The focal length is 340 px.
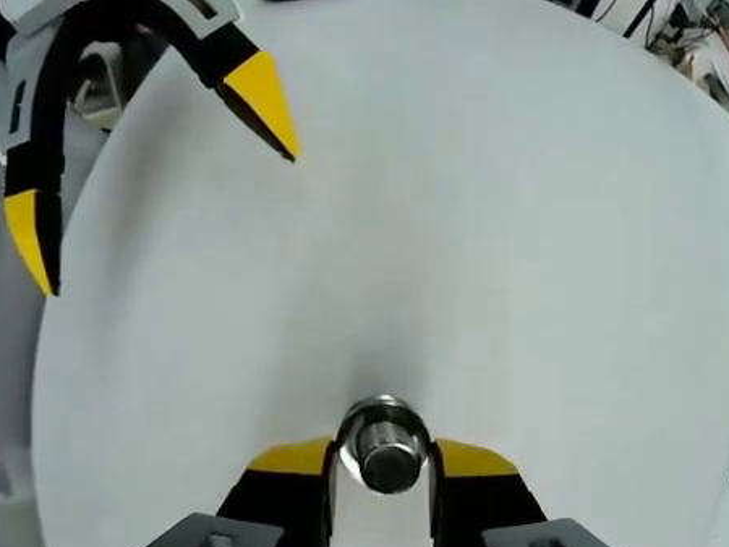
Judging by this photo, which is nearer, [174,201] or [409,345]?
[409,345]

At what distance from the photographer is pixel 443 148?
0.626 ft

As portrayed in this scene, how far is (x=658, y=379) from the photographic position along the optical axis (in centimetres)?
15.0

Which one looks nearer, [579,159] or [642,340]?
[642,340]

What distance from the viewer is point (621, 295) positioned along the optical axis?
0.17m

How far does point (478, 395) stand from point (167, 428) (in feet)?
0.54

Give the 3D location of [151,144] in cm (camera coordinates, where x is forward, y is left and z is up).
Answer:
(19.8, 15.1, 9.3)

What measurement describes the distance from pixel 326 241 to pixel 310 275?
2.0 centimetres

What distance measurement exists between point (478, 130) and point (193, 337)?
20.5 centimetres

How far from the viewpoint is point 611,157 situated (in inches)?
7.60

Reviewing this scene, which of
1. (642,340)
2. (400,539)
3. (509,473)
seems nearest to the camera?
(509,473)

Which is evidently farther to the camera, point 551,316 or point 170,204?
point 170,204

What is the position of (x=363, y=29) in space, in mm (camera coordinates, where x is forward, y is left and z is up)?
(226, 2, 196)

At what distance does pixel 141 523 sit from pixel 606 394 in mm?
284

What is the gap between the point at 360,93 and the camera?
20.4 centimetres

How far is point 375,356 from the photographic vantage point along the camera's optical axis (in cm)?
15.9

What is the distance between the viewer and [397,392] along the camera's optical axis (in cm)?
15.4

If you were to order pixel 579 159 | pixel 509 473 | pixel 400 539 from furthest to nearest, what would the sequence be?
1. pixel 579 159
2. pixel 400 539
3. pixel 509 473

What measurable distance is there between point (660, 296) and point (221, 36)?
0.28 metres

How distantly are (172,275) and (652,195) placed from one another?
328mm

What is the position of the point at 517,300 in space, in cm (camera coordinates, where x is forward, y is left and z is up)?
(16.6, -7.9, -1.3)

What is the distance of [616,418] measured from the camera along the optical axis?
0.15 metres

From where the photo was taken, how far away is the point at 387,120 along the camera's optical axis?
19.7cm
